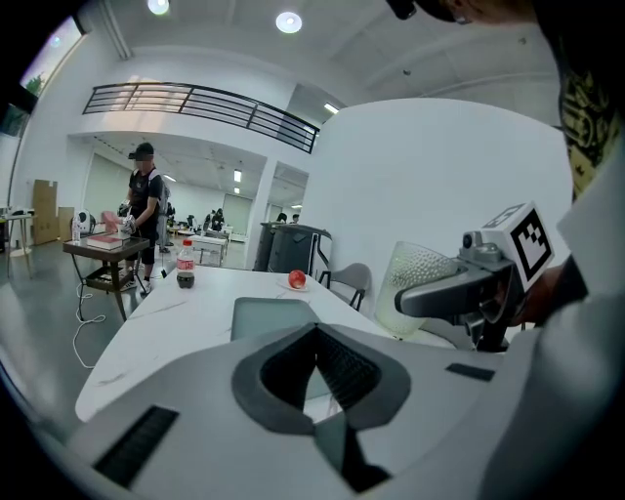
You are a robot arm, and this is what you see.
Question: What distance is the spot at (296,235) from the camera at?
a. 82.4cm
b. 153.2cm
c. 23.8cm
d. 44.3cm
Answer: b

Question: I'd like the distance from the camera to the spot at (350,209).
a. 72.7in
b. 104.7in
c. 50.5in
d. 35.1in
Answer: a

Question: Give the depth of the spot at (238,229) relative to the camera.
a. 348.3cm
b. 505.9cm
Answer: b

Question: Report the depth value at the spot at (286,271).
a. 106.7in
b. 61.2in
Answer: b

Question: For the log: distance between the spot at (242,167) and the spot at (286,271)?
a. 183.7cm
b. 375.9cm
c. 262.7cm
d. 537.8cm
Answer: b

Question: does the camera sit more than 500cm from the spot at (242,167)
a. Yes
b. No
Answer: b

